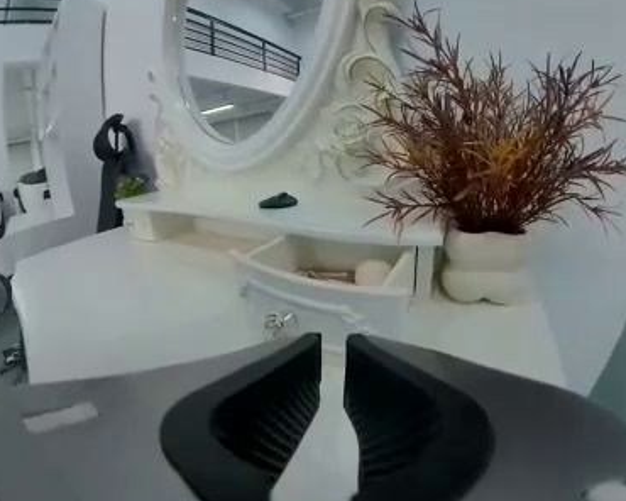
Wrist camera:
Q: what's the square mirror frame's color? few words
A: White, but it's oval, not square
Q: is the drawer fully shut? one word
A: No
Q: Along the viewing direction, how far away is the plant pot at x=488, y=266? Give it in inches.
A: 8.8 in, roughly.
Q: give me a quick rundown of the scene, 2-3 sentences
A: A black two-finger gripper faces a white vanity with an ornate mirror and an open drawer holding a pale round object and some other small items. A reddish-brown plant in a bulbous white pot stands on the right, and a small dark green object sits on the shelf above the drawer. The mirror reflects a railing and a ceiling light.
